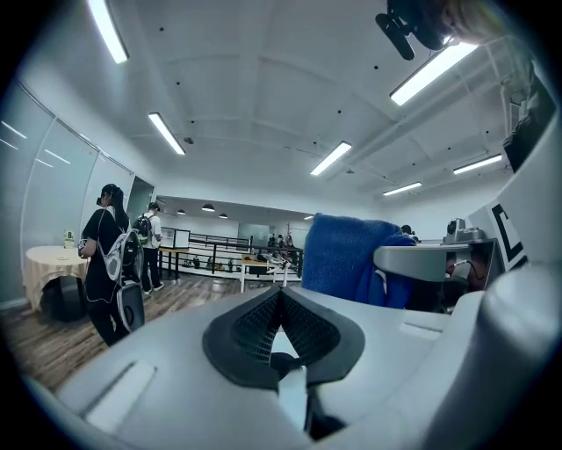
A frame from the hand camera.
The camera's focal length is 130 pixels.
* **the spot at pixel <403, 201> depth beyond the spot at pixel <382, 136>:** 1.71 m
* **distance camera to the spot at pixel <309, 123>:** 2.38 m
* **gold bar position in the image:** can't see any gold bar
* **cloth visible:** yep
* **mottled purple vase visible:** nope
